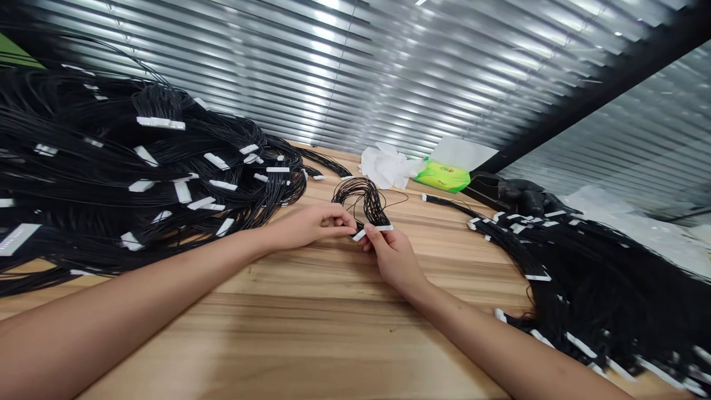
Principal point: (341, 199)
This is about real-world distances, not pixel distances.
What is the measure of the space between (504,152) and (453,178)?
0.770 feet

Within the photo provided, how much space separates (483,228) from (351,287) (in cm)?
33.8

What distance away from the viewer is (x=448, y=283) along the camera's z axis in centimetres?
26.3

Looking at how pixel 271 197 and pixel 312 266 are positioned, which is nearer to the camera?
pixel 312 266

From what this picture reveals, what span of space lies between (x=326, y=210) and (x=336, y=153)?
0.312 m

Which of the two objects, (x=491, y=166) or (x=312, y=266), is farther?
(x=491, y=166)

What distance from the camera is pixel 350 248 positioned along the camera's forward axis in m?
0.267

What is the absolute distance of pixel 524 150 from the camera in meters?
0.497

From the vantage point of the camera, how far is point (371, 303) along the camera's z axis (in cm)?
21.4

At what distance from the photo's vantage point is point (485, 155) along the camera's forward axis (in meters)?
0.422

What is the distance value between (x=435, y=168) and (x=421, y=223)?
22.7cm

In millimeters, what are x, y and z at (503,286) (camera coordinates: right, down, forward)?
(268, 192, 289)

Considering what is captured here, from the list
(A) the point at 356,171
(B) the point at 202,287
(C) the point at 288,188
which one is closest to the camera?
(B) the point at 202,287

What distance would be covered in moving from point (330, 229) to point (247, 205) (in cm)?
12.8

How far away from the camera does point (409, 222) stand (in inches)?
13.85

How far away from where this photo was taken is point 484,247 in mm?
347

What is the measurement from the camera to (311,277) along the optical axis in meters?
0.221

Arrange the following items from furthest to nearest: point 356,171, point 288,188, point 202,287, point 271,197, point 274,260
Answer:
point 356,171
point 288,188
point 271,197
point 274,260
point 202,287

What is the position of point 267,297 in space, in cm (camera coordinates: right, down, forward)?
(-8.2, 14.4, 19.2)

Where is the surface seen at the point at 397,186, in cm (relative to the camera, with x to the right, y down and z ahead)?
(13.7, -4.1, 42.6)

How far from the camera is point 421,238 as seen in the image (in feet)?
1.050

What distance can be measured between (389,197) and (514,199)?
0.420m

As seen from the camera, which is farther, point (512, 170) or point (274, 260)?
point (512, 170)
